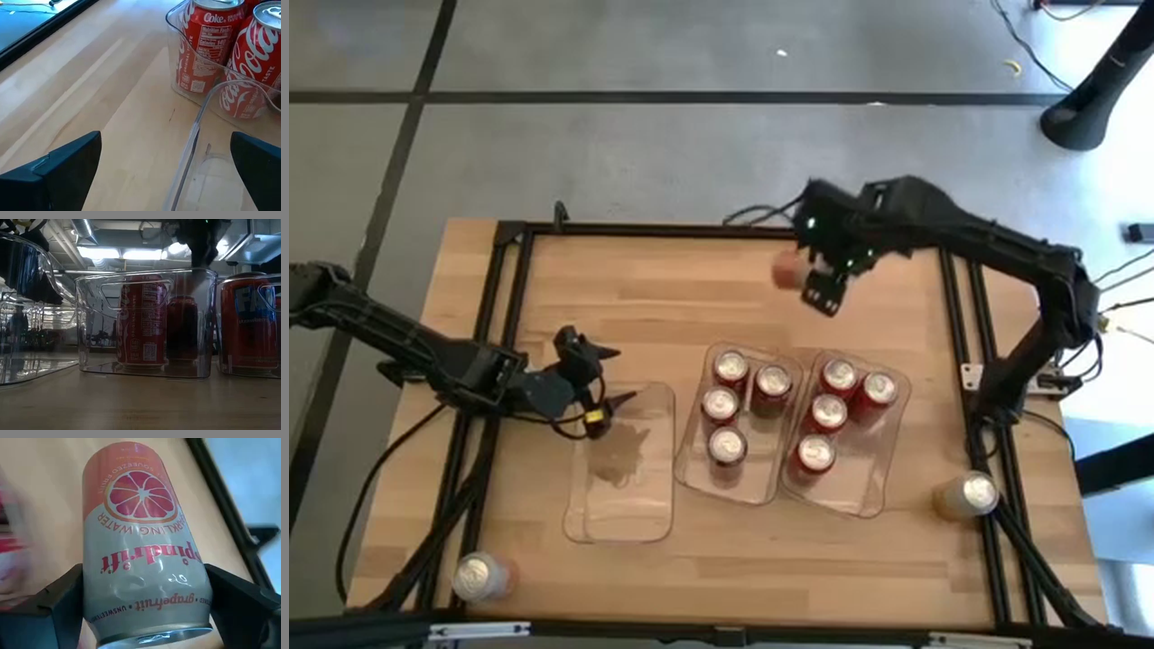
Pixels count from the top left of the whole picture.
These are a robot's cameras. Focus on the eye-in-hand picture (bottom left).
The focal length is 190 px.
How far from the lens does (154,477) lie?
4.23 inches

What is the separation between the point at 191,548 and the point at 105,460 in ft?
0.24

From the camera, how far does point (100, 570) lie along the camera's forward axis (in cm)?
8.1

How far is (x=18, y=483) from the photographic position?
0.31 m

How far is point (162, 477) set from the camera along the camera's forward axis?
0.372 feet

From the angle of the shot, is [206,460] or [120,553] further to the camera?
[206,460]

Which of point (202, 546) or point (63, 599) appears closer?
point (63, 599)

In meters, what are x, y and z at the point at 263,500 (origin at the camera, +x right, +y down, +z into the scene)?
(0.729, -0.253, 1.171)

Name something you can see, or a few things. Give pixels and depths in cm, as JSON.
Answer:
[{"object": "grapefruit can", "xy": [145, 543], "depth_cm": 8.4}]

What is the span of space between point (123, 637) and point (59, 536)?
29.5cm

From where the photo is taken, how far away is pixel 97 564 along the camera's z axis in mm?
84

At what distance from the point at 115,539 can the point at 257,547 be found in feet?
1.25

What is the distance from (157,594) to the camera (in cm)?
7.3

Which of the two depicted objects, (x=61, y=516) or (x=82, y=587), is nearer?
(x=82, y=587)

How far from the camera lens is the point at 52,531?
0.33 metres

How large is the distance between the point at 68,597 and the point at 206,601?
5.6 centimetres

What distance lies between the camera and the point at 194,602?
0.08 m

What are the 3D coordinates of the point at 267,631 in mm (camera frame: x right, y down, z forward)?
(40, 28, 62)
